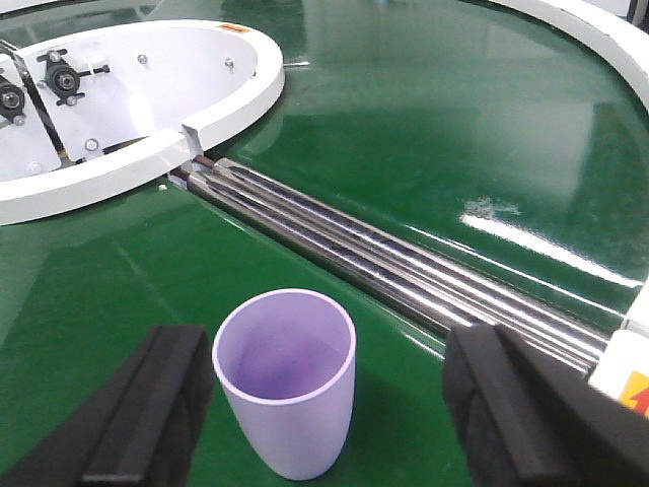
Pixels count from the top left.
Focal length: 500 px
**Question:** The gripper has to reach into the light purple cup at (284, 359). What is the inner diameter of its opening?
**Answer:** 2.9 inches.

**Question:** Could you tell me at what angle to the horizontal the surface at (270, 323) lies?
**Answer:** 84 degrees.

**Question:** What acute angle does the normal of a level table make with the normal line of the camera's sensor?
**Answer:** 50 degrees.

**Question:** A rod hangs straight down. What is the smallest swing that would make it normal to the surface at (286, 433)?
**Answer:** 86 degrees.

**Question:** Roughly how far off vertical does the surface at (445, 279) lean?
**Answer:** 87 degrees.

